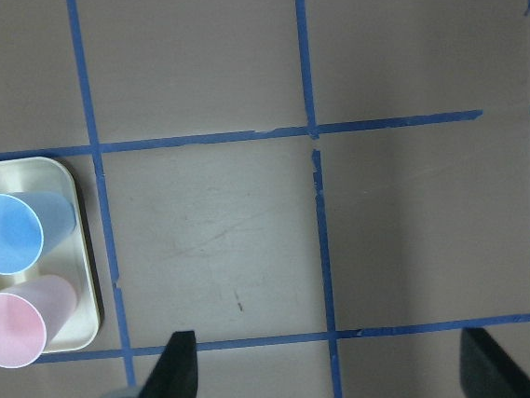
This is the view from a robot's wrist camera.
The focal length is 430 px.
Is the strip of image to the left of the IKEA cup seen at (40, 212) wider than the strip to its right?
no
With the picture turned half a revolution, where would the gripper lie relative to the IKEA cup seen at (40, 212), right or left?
left
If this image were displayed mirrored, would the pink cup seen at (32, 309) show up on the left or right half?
right
